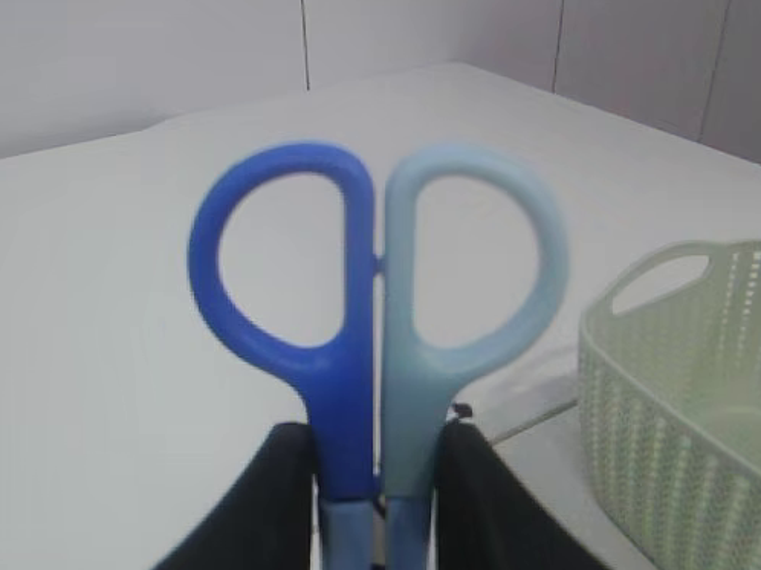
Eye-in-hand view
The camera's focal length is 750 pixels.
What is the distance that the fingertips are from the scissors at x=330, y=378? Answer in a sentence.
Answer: The scissors at x=330, y=378 lies roughly 22 mm from the fingertips.
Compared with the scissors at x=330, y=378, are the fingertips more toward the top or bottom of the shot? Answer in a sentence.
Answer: The fingertips are nearer the bottom of the shot than the scissors at x=330, y=378.
